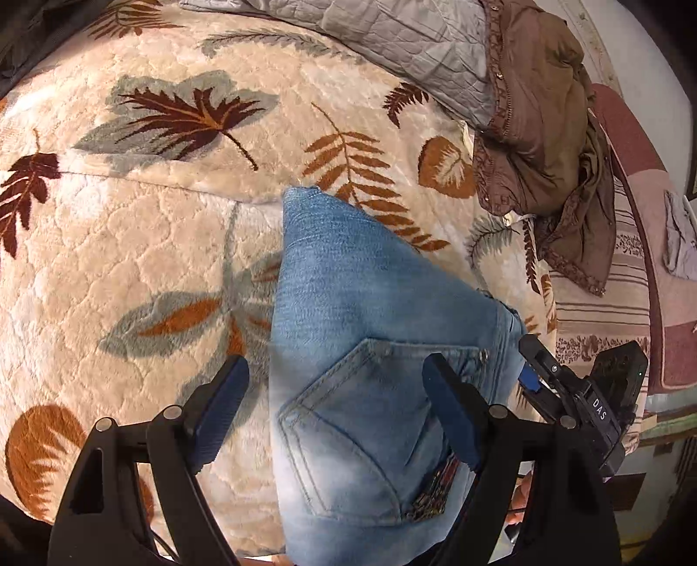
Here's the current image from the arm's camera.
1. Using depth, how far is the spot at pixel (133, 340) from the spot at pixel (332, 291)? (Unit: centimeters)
11.0cm
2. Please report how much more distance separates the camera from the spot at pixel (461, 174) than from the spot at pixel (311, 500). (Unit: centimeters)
23.9cm
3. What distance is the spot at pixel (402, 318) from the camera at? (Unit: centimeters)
13.4cm
